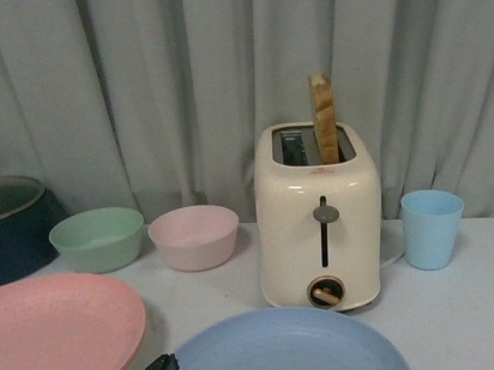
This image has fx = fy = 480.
- Which of the two, the light blue cup or the toaster, is longer in real life?
(1) the toaster (2) the light blue cup
- 1
- Which horizontal direction should the pink plate at [23, 357] be moved so that it is in the centre of the image, not off to one side?
(1) right (2) left
- 1
- Compared with the light blue cup, is the toaster on the right or the left in the picture?
(1) right (2) left
- 2
